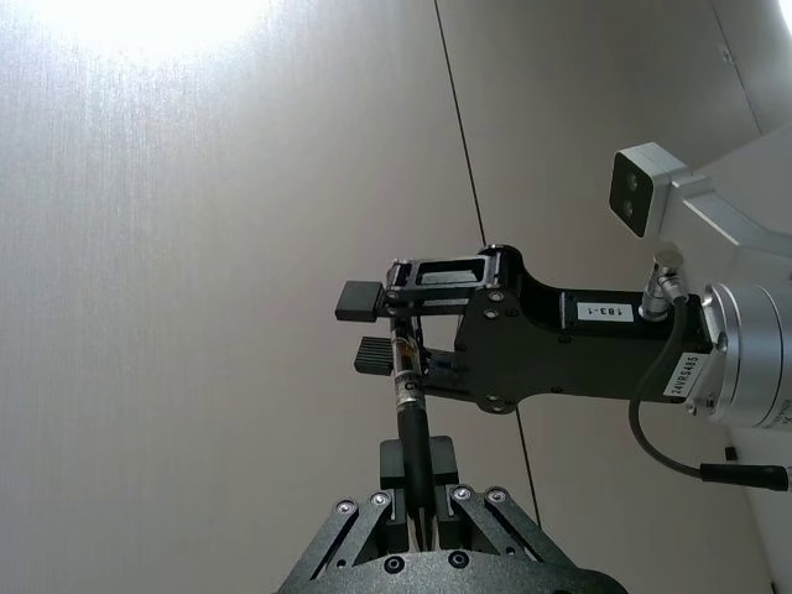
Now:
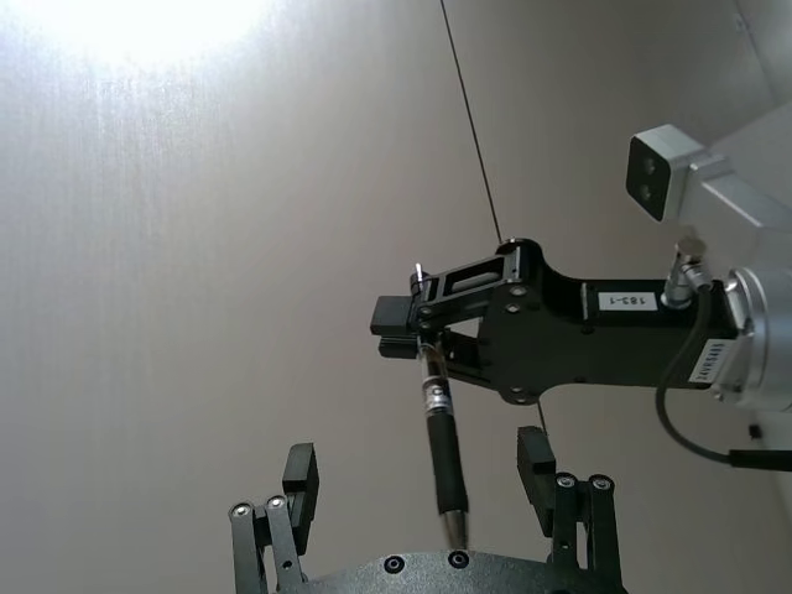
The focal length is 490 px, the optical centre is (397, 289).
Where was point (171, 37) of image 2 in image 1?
[165, 34]
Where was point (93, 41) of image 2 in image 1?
[85, 33]
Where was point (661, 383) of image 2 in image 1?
[635, 395]
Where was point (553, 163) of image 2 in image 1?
[541, 178]
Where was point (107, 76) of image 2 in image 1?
[97, 68]
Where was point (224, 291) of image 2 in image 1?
[206, 289]
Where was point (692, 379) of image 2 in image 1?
[667, 392]
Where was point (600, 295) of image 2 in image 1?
[579, 305]
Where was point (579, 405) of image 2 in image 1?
[558, 418]
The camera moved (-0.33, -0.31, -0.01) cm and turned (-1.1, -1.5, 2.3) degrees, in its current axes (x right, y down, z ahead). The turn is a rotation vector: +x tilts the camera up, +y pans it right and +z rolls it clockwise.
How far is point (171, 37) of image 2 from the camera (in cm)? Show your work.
Same point in image 1: (165, 34)
Lens distortion: small
With the camera's turn undone = (165, 34) rotated by (1.1, 1.5, -2.3) degrees = (168, 34)
Parallax in x = 168 - 171 = -3 px, too small to triangulate
Depth by eye: about 45.2 cm
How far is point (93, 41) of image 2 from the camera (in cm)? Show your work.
Same point in image 1: (85, 33)
Lens distortion: small
With the camera's turn undone = (85, 33) rotated by (1.1, 1.5, -2.3) degrees = (90, 38)
Parallax in x = 90 - 93 = -3 px, too small to triangulate
Depth by eye: about 41.6 cm
